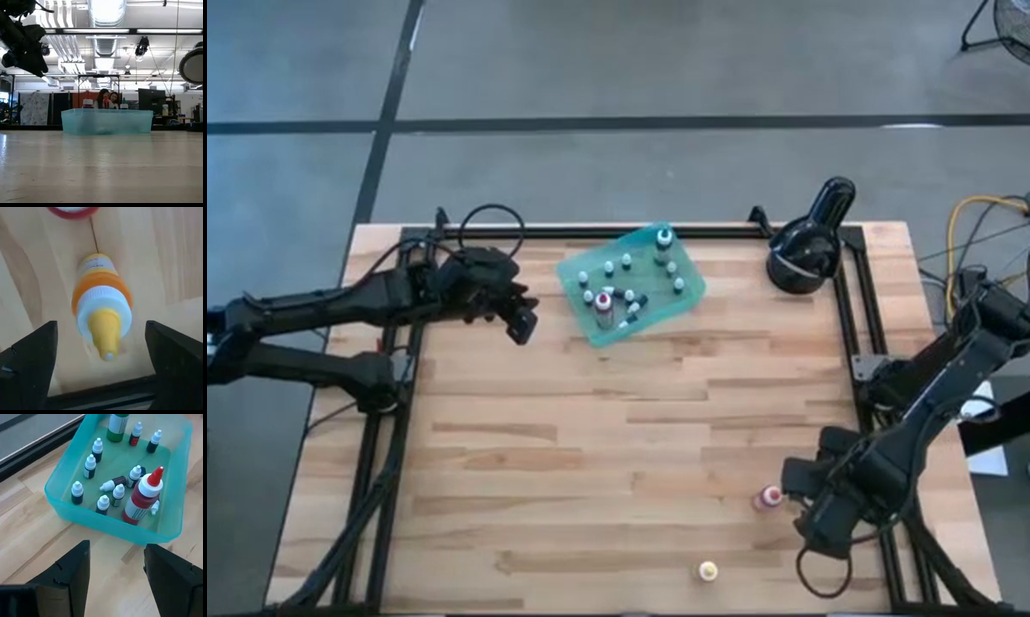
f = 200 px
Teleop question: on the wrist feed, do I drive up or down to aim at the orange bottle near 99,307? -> Up.
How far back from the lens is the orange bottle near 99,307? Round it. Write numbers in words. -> Nine centimetres.
